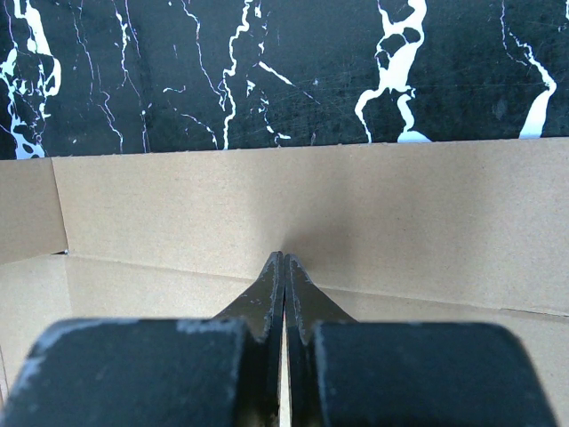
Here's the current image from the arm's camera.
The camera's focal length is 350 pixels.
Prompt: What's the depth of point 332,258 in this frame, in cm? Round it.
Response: I'd estimate 14 cm.

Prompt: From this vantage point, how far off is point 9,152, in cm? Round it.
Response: 22 cm.

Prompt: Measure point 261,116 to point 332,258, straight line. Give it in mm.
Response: About 67 mm apart.

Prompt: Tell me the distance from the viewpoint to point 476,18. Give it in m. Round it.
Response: 0.11 m from the camera.

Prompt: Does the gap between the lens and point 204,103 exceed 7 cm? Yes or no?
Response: yes

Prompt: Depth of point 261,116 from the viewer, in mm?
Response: Depth: 148 mm.

